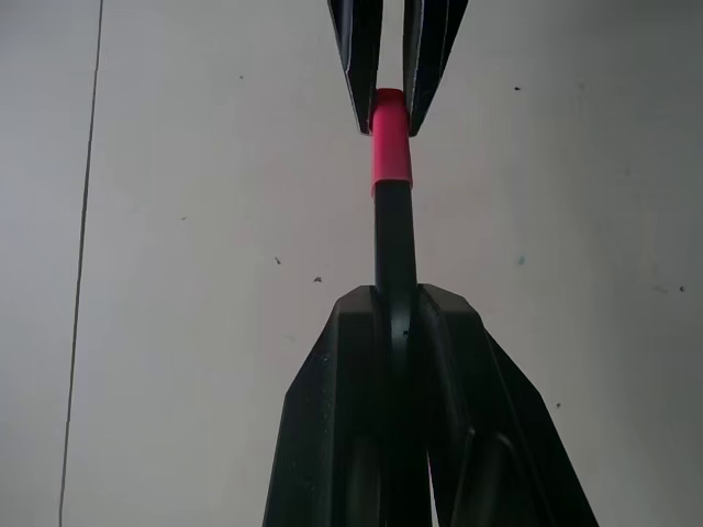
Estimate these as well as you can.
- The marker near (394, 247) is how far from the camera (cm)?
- about 9.5 centimetres
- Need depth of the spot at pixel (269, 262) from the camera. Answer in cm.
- about 18.7 centimetres
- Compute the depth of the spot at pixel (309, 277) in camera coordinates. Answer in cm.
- about 17.9 centimetres
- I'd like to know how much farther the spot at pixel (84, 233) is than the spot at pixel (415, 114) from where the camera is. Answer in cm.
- about 10.6 centimetres
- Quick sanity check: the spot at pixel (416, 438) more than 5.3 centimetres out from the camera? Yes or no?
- yes
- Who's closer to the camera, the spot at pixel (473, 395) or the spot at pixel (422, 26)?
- the spot at pixel (473, 395)
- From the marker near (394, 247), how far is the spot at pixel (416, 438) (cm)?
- about 3.9 centimetres
